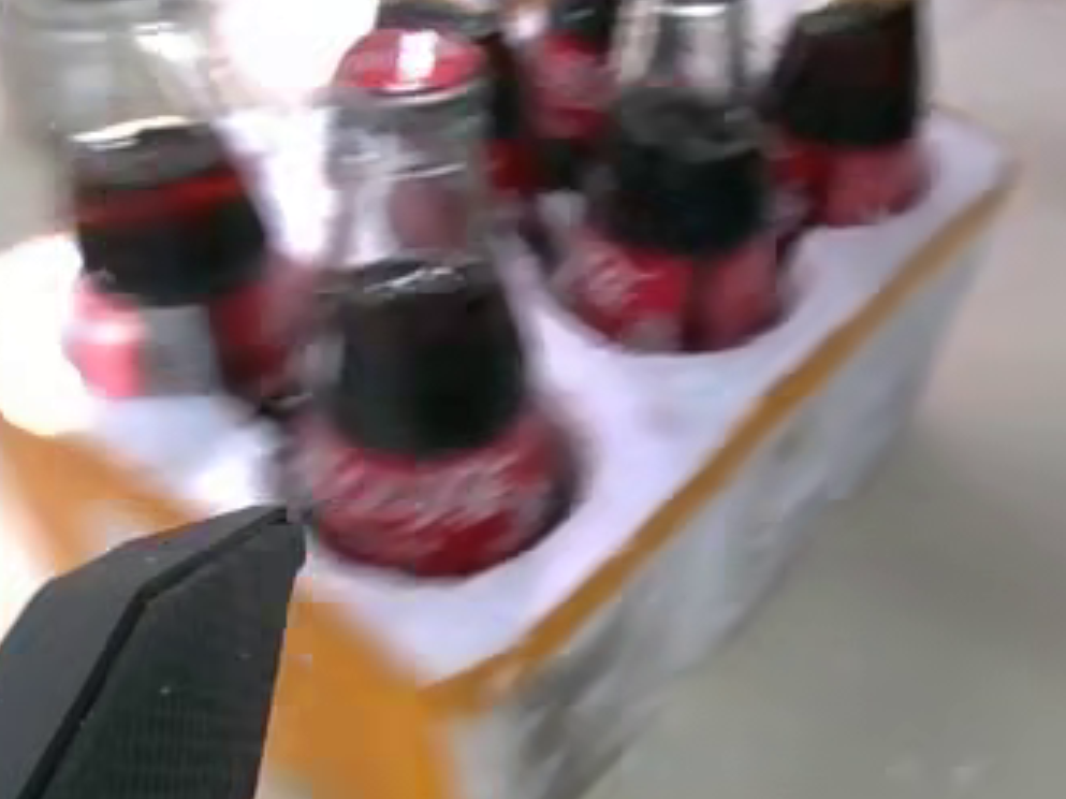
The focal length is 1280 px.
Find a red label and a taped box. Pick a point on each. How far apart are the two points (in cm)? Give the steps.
Red label: pixel (462, 513), depth ≈ 25.2 cm
Taped box: pixel (452, 713), depth ≈ 24.1 cm
Difference across the image ≈ 3.7 cm
Depth difference = 25.2 - 24.1 = 1.1 cm
Straight-line distance = √(difference across the image² + depth difference²) = √(3.7² + 1.1²) = 3.9 cm
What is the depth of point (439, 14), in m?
0.315
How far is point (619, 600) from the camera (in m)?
0.266
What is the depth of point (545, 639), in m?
0.246
